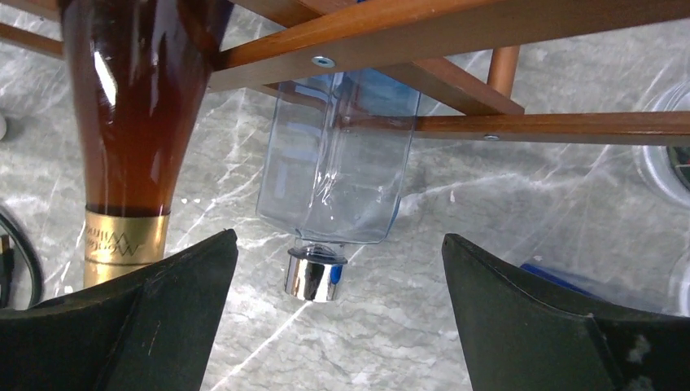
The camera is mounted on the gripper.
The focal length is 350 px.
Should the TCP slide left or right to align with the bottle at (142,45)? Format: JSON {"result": "left"}
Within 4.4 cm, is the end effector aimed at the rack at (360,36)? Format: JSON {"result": false}
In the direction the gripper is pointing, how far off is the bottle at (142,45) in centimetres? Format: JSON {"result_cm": 3.8}
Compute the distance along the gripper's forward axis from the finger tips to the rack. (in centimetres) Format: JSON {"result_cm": 0.8}
